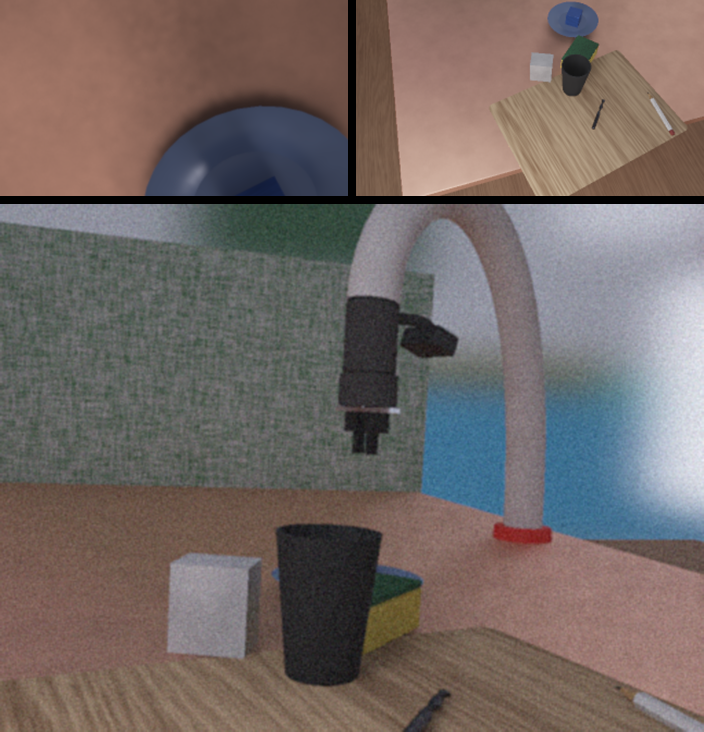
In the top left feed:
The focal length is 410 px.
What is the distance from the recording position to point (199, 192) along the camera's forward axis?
275 millimetres

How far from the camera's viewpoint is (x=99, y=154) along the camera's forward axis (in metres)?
0.273

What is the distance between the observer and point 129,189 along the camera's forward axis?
279 millimetres

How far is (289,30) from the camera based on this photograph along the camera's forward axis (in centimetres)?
25.2

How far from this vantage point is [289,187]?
274 mm

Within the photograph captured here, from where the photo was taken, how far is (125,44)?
25.4cm

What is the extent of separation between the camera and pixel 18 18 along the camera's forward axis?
25.0 centimetres

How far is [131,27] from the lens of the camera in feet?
0.825
